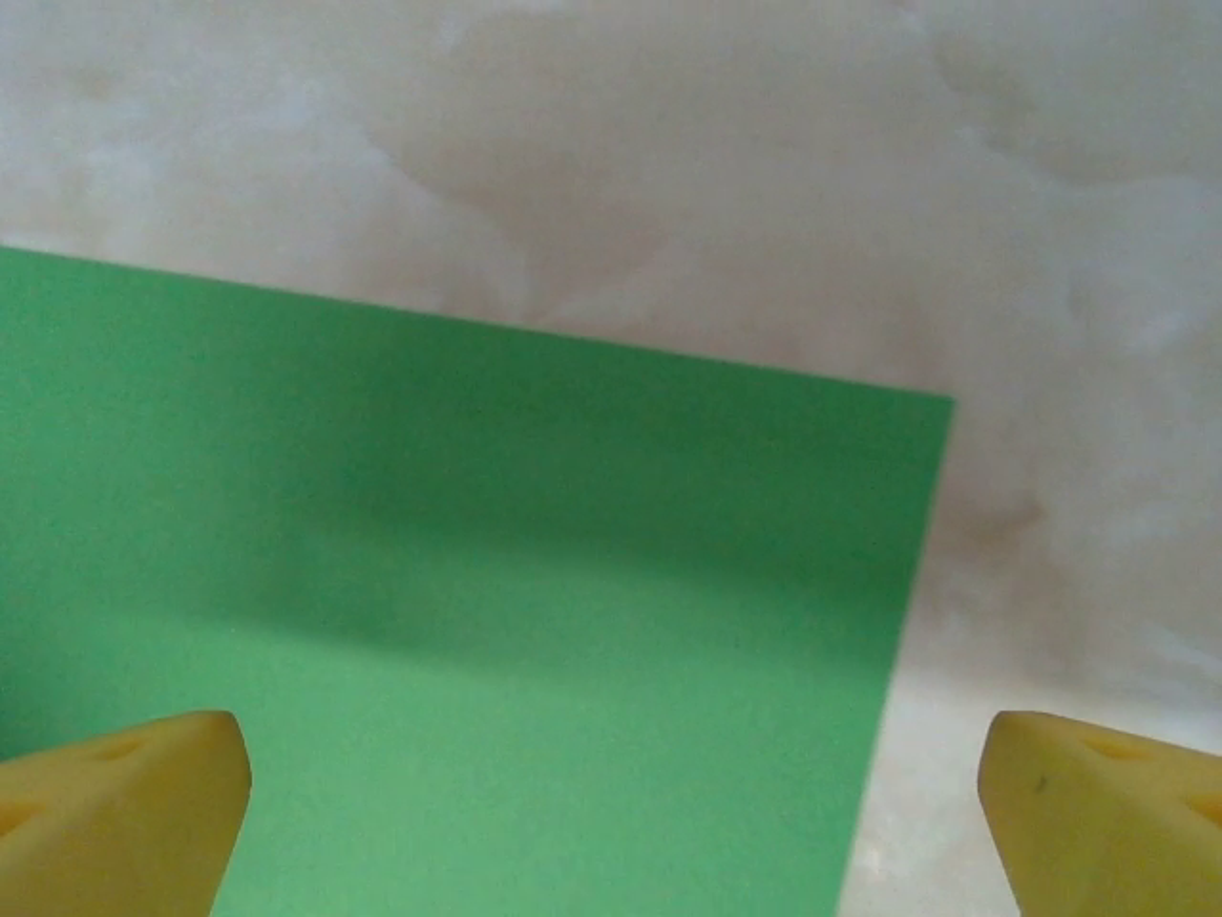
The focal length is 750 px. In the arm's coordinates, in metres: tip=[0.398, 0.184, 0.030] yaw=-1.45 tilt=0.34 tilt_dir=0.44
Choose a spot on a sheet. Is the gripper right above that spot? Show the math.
Sheet: at (478, 572)
Where the gripper would land: (629, 688)
Gap right in the picture ≈ -0.022 m
Gap up in the picture ≈ 0.017 m
Picture right, in the arm's axes = (cos(yaw), sin(yaw)) = (cos(-1.45), sin(-1.45)) = (0.121, -0.993)
Picture up, in the arm's axes = (-sin(yaw), cos(yaw)) = (0.993, 0.121)
Move = gap right · picture right + gap up · picture up = -0.022 · (0.121, -0.993) + 0.017 · (0.993, 0.121) = (0.014, 0.024) m
New position = tip + move = (0.398, 0.184) + (0.014, 0.024) = (0.412, 0.208) m
Length of the move = √(0.014² + 0.024²) = 0.028 m
Lined up (within 0.02 m)? 0.028 ≥ 0.02, so no
